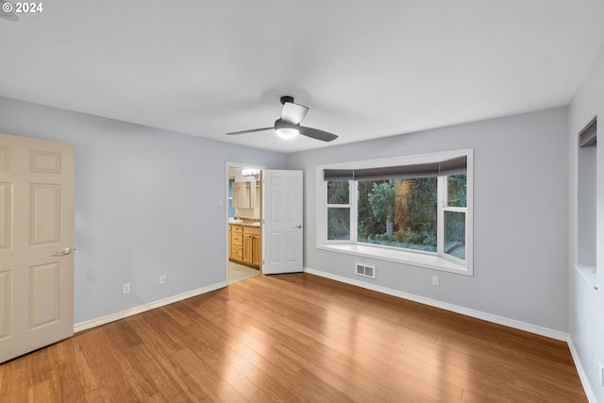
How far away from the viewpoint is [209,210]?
4004 millimetres

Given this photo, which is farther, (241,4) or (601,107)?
(601,107)

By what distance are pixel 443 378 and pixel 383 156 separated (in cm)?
291

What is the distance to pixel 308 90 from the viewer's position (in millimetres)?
2199

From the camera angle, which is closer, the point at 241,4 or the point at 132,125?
the point at 241,4

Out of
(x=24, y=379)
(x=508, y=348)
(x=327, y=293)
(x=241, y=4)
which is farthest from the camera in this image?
(x=327, y=293)

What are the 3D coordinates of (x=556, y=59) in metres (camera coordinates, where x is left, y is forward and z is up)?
(-1.75, 1.73, 0.97)

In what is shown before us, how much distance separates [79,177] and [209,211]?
1641 millimetres

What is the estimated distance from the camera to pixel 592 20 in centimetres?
134

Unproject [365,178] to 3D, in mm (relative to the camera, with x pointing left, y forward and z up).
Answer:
(-1104, 4352, 393)

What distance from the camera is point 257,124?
321 centimetres

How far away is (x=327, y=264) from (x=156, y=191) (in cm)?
302

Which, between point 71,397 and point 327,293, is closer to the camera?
point 71,397

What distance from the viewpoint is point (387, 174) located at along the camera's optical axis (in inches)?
160

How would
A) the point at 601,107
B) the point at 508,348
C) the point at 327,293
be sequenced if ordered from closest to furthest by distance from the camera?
the point at 601,107 → the point at 508,348 → the point at 327,293

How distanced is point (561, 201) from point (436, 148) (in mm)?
1381

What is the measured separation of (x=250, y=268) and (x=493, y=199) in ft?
14.3

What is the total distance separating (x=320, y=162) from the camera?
4.73 meters

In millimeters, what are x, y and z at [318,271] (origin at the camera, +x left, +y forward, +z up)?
(-312, 4750, -1321)

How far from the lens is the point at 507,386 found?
1.95m

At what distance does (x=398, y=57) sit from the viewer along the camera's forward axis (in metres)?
1.70

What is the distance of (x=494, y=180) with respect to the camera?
2936mm

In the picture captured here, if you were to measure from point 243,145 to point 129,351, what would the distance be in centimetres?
322
